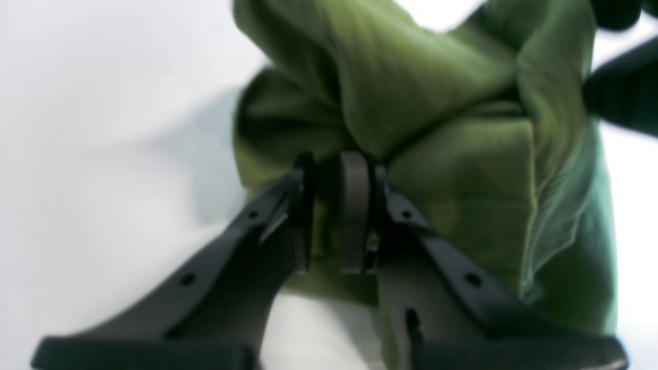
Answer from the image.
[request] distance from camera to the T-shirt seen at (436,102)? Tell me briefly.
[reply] 93 mm, roughly.
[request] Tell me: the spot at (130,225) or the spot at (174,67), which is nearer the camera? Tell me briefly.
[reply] The spot at (130,225) is the nearer one.
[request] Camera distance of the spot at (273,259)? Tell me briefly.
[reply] That's 86 mm.
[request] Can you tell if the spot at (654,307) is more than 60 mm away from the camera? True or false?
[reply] true
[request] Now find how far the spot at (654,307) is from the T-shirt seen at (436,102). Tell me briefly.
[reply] Approximately 184 mm.
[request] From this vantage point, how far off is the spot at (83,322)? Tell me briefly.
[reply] It's about 119 mm away.
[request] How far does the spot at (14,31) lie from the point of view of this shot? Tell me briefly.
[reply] Somewhere near 166 mm.
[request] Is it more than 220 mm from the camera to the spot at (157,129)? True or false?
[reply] false
